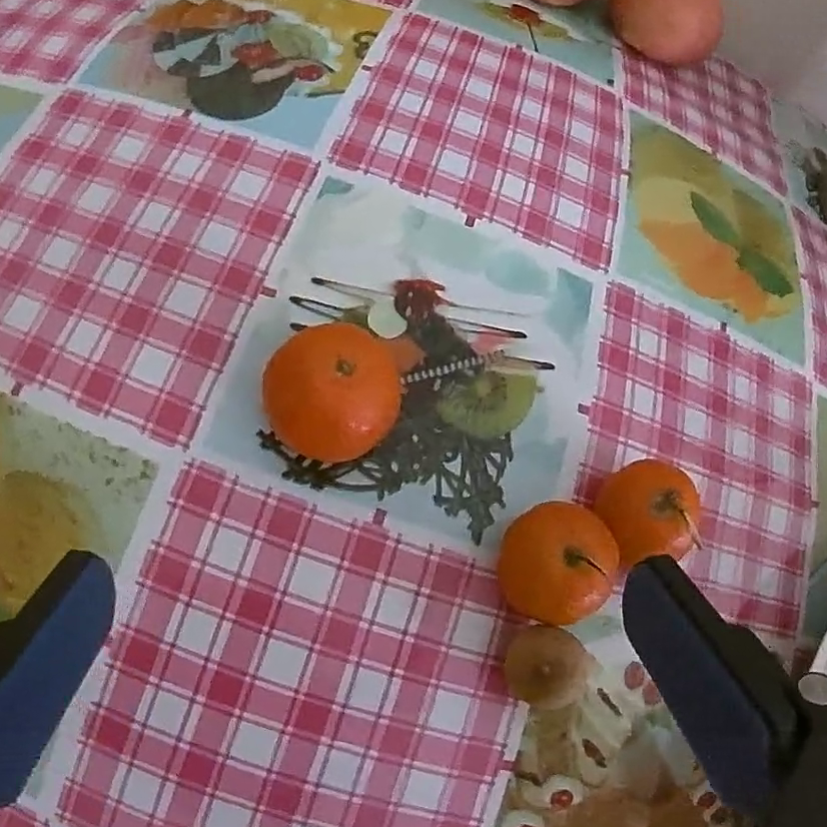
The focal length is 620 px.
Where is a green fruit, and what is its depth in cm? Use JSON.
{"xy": [489, 404], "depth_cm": 20.6}
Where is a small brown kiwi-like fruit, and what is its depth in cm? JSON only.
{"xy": [550, 671], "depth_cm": 15.5}
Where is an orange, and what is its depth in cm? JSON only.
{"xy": [561, 558], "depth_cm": 16.1}
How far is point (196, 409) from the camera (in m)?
0.19
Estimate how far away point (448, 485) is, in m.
0.19
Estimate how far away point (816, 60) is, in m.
0.31
